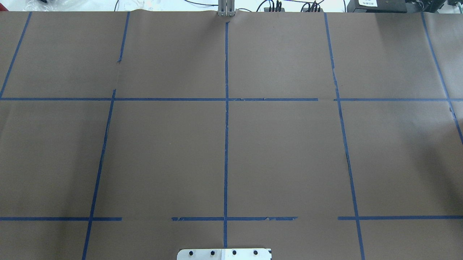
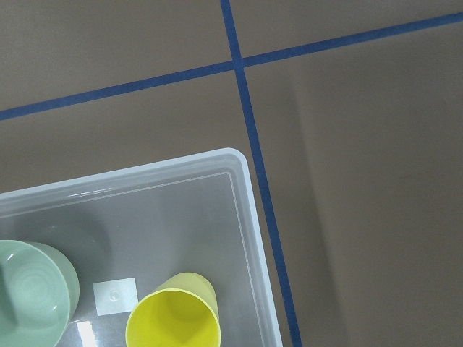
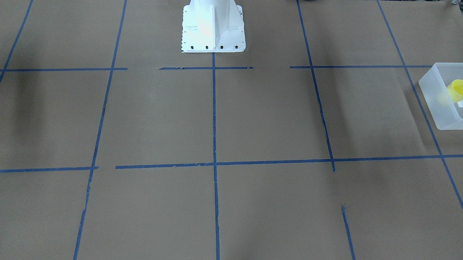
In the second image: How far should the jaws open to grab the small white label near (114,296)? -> 44 millimeters
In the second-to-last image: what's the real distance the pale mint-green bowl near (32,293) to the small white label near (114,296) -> 86 millimeters
